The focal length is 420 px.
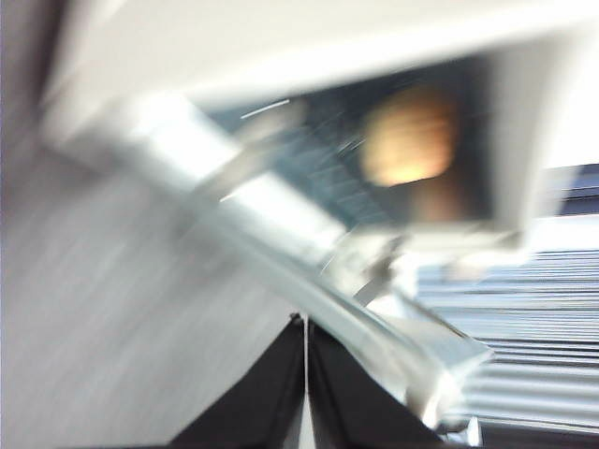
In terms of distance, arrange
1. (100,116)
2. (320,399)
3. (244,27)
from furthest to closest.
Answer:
(100,116) → (244,27) → (320,399)

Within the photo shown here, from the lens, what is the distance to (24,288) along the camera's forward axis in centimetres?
18.1

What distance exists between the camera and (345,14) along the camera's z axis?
116 mm

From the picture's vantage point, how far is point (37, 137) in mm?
189

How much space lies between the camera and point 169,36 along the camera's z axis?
143 mm

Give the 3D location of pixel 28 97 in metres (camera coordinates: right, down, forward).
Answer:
(-0.121, -0.056, 0.186)

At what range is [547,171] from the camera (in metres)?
0.219

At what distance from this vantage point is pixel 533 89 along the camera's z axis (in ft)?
0.565

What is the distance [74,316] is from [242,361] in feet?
0.489

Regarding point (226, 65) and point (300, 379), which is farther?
point (226, 65)

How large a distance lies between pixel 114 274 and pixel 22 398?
0.068 meters

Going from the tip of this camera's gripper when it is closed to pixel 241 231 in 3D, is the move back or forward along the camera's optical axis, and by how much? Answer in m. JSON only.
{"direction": "forward", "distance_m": 0.053}

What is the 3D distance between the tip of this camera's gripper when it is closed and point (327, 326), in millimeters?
8

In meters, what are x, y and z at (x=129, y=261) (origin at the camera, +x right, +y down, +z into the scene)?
(-0.096, 0.020, 0.232)

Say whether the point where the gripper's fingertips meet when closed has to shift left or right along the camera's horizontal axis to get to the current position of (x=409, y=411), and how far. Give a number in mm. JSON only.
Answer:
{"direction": "right", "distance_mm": 17}

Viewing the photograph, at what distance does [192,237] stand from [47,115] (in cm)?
11.2

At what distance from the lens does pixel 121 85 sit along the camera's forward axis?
151mm

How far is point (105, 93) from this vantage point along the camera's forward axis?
0.505ft

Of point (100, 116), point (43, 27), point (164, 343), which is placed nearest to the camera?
point (100, 116)

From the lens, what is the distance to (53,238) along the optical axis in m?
0.194

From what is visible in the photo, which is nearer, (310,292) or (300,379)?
(300,379)

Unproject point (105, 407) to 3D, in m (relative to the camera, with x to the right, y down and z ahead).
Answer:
(-0.099, 0.090, 0.211)

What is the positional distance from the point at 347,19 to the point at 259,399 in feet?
0.322

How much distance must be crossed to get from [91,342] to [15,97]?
116mm

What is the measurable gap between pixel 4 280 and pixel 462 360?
18.5cm

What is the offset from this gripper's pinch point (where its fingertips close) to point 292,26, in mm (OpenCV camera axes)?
(-5, -87, 0)

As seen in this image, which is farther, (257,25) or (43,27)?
(43,27)
